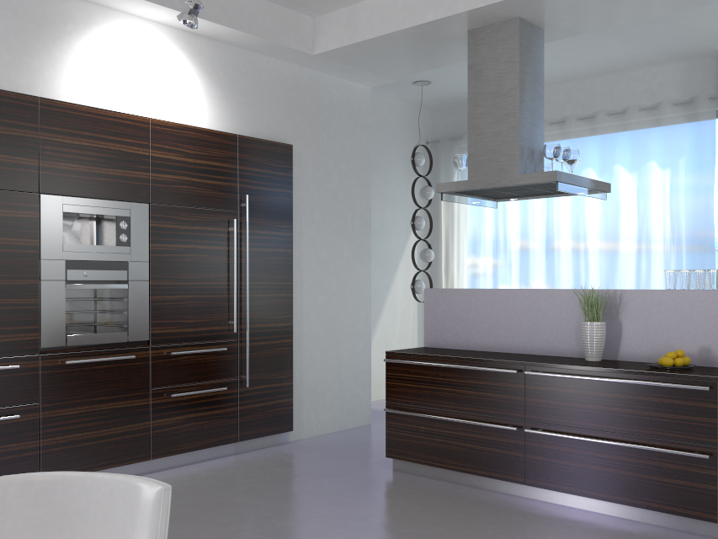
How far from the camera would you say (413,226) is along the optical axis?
7982 millimetres

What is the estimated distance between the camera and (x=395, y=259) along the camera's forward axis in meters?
8.81

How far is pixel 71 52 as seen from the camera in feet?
15.8

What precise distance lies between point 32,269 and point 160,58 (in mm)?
1814

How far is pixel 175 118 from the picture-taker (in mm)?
5437

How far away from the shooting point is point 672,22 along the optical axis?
249 inches

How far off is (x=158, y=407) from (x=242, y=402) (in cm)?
78

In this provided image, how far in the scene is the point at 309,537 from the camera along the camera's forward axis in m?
3.90

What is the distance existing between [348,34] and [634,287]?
3.90m

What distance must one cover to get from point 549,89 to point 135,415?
574 centimetres

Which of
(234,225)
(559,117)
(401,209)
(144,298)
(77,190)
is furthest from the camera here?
(401,209)

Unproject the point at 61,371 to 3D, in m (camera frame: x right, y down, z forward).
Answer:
(-1.89, 0.65, 4.67)

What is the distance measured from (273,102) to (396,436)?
289cm

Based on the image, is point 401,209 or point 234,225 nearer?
point 234,225

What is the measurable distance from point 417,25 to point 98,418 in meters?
3.53

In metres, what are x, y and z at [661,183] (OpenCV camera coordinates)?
(2.97, -0.85, 7.46)

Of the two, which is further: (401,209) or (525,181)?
(401,209)

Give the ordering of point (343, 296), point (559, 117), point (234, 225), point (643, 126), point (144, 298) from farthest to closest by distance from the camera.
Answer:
1. point (559, 117)
2. point (643, 126)
3. point (343, 296)
4. point (234, 225)
5. point (144, 298)

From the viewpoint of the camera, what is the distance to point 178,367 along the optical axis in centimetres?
535

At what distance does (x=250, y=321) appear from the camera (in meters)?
5.88

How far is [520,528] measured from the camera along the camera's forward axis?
4078 millimetres

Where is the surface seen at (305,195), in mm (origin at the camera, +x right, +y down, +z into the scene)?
(-460, -636, 6461)

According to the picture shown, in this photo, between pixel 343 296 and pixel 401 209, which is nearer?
pixel 343 296
